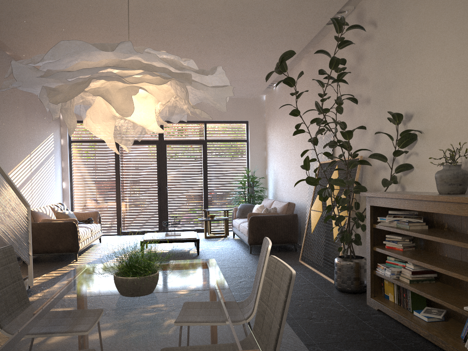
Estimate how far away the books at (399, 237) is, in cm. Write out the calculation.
Edge pixels: (386, 235), (412, 238)
Physical size ≈ 26.6 cm
Size in pixels = √((412 - 386)² + (238 - 235)²) = 26 px
Focal length ≈ 400 px
Distance = focal length × physical size / size in pixels = 400 × 26.6 / 26 = 409.2 cm
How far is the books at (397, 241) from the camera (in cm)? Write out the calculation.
Edge pixels: (384, 241), (412, 243)
Physical size ≈ 28.3 cm
Size in pixels = √((412 - 384)² + (243 - 241)²) = 28 px
Distance = focal length × physical size / size in pixels = 400 × 28.3 / 28 = 404.3 cm
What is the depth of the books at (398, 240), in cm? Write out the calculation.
Edge pixels: (386, 236), (410, 240)
Physical size ≈ 24.7 cm
Size in pixels = √((410 - 386)² + (240 - 236)²) = 24 px
Distance = focal length × physical size / size in pixels = 400 × 24.7 / 24 = 411.7 cm
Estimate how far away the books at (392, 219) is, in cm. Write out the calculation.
Edge pixels: (377, 219), (409, 219)
Physical size ≈ 31.1 cm
Size in pixels = 409 - 377 = 32 px
Distance = focal length × physical size / size in pixels = 400 × 31.1 / 32 = 388.8 cm
